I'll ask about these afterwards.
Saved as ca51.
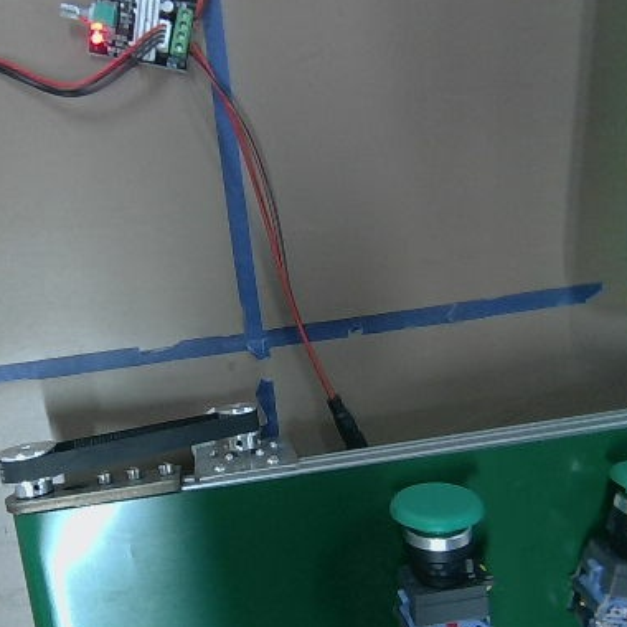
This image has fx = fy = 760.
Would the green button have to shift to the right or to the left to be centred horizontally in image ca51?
left

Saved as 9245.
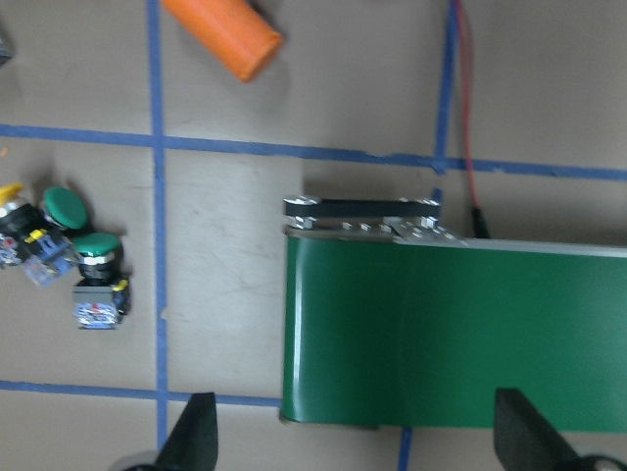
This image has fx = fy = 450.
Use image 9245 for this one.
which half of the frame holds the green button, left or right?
left

